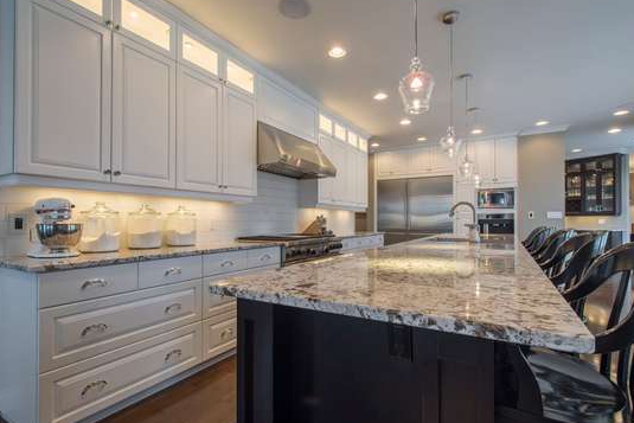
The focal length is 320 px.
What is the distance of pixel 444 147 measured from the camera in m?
3.11

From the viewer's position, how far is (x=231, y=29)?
102 inches

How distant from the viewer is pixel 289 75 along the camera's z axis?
339cm

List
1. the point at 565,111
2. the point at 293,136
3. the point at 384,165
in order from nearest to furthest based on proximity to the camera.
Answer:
the point at 293,136, the point at 565,111, the point at 384,165

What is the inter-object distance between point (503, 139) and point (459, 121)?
1271 mm

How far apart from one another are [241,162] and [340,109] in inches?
78.3

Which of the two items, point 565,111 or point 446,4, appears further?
point 565,111

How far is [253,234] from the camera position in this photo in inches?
137

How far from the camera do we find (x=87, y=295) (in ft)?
5.19

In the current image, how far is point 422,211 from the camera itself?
591cm

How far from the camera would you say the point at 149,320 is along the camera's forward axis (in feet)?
6.10

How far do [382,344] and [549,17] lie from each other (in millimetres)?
2799

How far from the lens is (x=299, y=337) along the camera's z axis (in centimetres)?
97

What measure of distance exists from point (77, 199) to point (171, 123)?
0.78 meters

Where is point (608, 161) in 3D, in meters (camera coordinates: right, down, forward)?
(6.63, -1.13, 7.34)

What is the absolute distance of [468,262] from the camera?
1.40 metres

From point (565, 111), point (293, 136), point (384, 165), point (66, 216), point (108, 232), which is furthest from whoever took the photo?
point (384, 165)

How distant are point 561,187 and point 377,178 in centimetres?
304

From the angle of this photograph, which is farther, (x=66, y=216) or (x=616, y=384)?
(x=66, y=216)

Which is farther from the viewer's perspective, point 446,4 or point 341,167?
point 341,167

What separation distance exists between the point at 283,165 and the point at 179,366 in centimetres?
194

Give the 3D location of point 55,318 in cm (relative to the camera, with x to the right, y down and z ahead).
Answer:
(-120, 49, 148)

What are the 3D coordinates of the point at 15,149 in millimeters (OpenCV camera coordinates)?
(-1475, -301, 1602)
